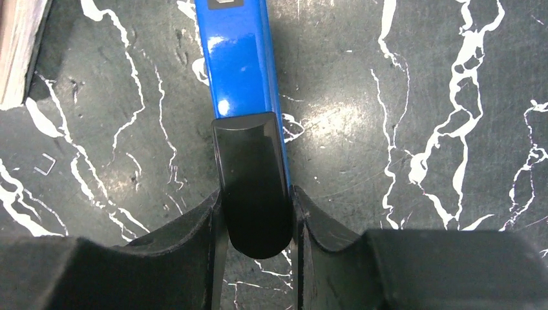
Camera distance of the blue stapler at (240, 58)?
11.0cm

Camera distance of the point at (139, 15)?
13.9cm

Camera distance of the point at (333, 135)?
16.5cm

Camera distance of the point at (463, 201)?
18.4cm

Camera distance of the point at (113, 155)?
16.8cm

Camera distance of the point at (86, 26)?
14.0cm

